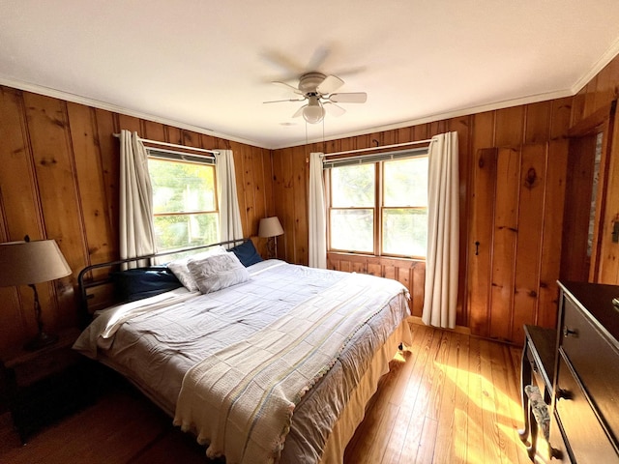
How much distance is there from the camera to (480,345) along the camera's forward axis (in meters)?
2.63

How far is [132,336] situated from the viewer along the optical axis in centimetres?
171

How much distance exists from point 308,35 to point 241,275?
216 cm

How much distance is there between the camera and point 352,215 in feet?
11.9

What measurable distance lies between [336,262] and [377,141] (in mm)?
1758

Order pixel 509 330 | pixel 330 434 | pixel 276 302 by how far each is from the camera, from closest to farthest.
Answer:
1. pixel 330 434
2. pixel 276 302
3. pixel 509 330

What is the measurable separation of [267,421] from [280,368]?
269 millimetres

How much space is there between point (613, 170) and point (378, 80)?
1.65m

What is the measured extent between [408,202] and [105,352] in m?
3.27

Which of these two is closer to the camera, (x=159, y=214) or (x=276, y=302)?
(x=276, y=302)

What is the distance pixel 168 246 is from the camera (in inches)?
113

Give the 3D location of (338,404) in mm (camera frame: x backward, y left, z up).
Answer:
(-1287, -150, -877)

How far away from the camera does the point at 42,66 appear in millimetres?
1656

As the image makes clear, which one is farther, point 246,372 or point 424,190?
point 424,190

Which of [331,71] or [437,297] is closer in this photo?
[331,71]

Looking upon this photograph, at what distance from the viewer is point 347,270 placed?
3686 millimetres

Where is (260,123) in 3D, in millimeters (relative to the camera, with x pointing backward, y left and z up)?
(-2938, 566, 1262)

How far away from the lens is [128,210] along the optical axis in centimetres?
239

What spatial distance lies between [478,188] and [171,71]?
2.90 meters

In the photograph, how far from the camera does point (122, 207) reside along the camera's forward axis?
236cm

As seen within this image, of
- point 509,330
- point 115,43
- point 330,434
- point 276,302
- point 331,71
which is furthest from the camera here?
point 509,330

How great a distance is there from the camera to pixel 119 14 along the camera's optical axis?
1218 mm

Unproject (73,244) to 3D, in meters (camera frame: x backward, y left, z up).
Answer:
(-2.18, 2.03, -0.10)
